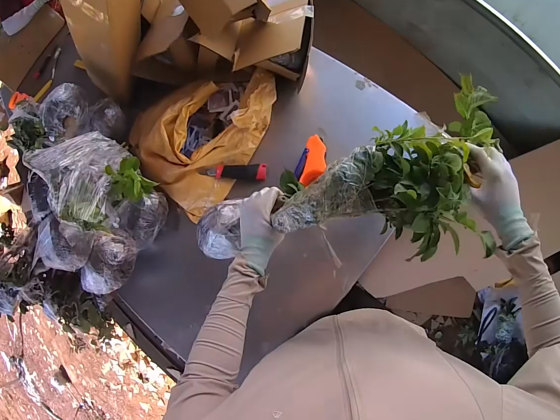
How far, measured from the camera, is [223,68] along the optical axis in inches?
30.58

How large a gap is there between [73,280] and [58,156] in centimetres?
45.9

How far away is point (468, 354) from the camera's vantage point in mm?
1333

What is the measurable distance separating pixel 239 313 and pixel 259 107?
464 millimetres

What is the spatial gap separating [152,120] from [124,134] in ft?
0.37

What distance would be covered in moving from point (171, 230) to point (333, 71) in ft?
2.05

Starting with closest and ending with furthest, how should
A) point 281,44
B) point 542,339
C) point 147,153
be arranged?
point 542,339 → point 281,44 → point 147,153

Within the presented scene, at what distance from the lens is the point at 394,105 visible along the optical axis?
0.72m

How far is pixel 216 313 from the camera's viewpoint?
1.529 feet

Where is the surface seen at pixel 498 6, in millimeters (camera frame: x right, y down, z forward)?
(1211, -1188, 1109)

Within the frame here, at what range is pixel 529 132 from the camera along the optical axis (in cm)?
75.9

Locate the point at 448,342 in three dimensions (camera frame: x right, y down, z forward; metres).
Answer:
(0.892, 0.740, 1.364)

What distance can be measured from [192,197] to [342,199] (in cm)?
44.2

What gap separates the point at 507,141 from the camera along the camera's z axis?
84.3cm

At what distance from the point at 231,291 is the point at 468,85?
70.6 cm

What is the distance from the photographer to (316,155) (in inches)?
26.93

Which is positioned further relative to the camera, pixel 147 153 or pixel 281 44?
pixel 147 153

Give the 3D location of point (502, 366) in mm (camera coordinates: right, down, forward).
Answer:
(1205, 907, 1197)

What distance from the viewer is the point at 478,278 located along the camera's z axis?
1.28m

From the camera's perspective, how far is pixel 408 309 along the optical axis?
1.38m

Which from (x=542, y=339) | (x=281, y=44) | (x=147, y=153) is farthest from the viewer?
(x=147, y=153)
